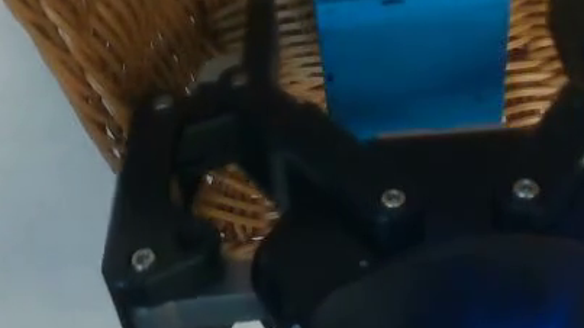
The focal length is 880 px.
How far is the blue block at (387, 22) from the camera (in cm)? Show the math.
Physical span ≈ 5.0 cm
Edges: (318, 32), (509, 6)
Span in pixels = √((509 − 318)² + (32 − 6)²) = 193 px
Distance from the camera = focal length × physical span ÷ span in pixels = 880 × 5.0 ÷ 193 = 22.8 cm
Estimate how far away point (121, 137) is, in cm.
26.0
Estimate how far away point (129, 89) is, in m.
0.258
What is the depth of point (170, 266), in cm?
14.4
